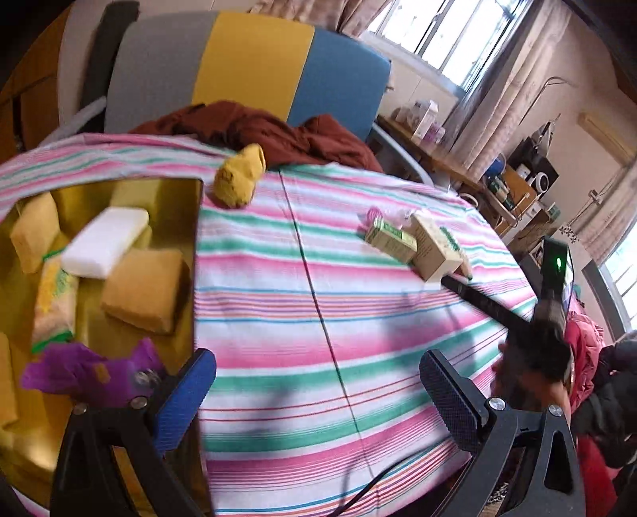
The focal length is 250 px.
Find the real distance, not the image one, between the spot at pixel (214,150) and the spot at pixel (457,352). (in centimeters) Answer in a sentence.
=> The spot at pixel (457,352) lies at a distance from the spot at pixel (214,150) of about 46.7 centimeters.
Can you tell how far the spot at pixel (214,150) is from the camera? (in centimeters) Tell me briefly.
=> The spot at pixel (214,150) sits 33.9 centimeters from the camera.
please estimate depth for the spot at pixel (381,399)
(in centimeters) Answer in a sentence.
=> From the viewpoint of this photo, the spot at pixel (381,399) is 18.8 centimeters away.
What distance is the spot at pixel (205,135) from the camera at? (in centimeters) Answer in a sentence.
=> The spot at pixel (205,135) lies at roughly 33.6 centimeters from the camera.
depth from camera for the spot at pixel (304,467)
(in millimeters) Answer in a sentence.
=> From the viewpoint of this photo, the spot at pixel (304,467) is 134 millimeters away.
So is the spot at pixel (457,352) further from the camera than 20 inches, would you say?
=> No
